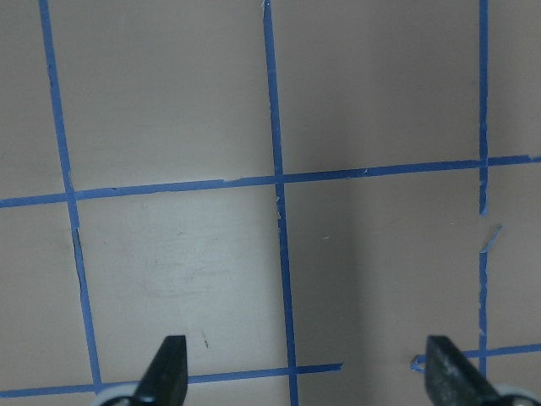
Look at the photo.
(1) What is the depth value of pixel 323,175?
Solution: 458 mm
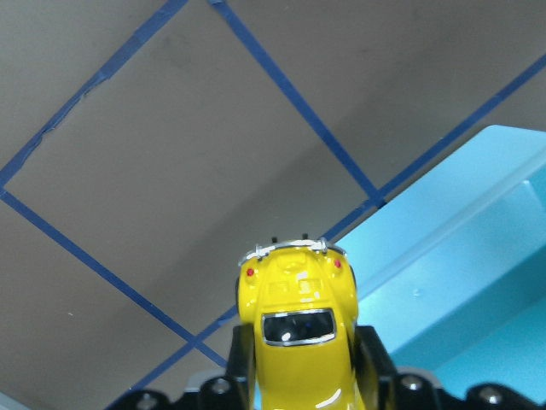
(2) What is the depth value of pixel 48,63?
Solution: 307 mm
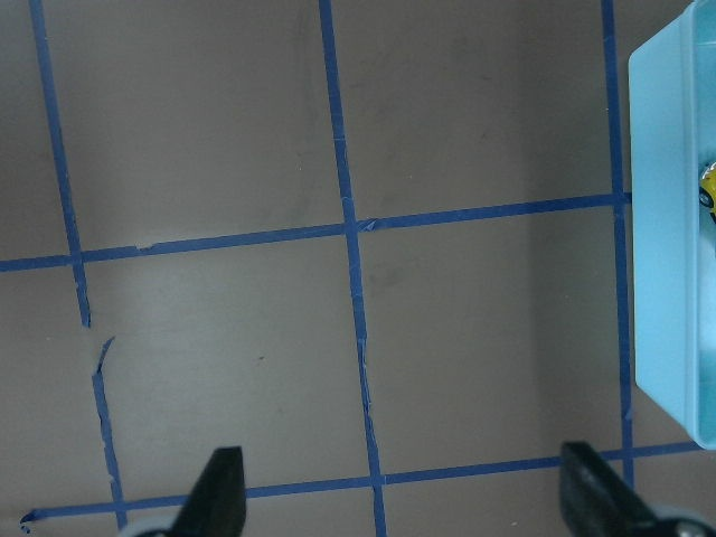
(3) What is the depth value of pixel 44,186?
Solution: 457 mm
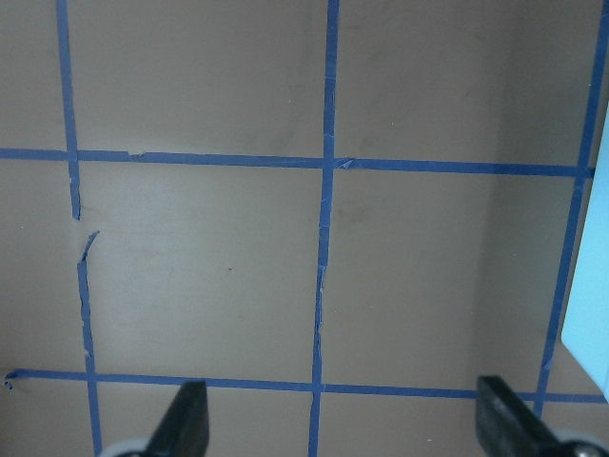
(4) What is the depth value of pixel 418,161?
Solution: 416 mm
